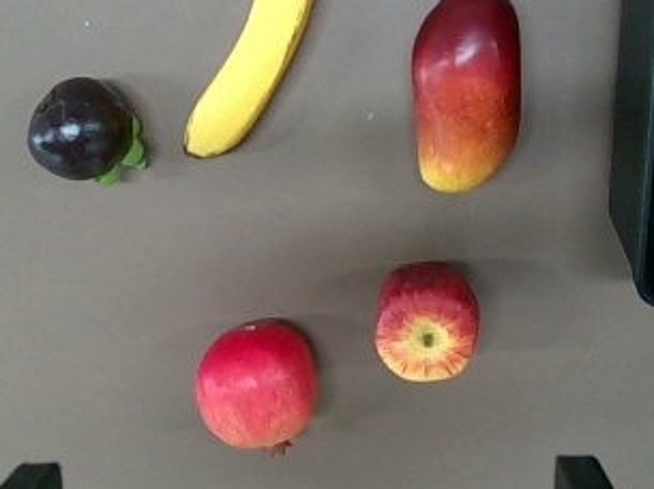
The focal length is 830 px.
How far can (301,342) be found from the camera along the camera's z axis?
1.818 ft

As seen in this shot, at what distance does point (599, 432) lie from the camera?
1.892ft

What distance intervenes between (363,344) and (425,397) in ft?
0.190

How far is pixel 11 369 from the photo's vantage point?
2.016 ft

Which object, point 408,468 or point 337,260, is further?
point 408,468

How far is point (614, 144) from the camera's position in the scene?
1.622 ft

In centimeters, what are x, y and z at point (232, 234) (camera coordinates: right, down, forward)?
(-6.2, -0.7, 55.8)

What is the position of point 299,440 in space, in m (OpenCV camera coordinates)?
(-0.019, 0.138, 0.607)

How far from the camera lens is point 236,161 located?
0.540 m

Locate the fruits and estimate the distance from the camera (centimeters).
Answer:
(256,387), 52.3 centimeters

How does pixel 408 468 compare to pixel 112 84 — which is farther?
pixel 408 468

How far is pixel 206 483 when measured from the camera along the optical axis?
2.060 feet

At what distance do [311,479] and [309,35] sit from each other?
31.7 centimetres

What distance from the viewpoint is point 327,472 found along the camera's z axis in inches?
24.14

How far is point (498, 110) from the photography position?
1.498ft

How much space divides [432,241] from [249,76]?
0.528 feet

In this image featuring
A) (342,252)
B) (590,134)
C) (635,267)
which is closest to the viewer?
(635,267)

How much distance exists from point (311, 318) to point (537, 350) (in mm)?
153
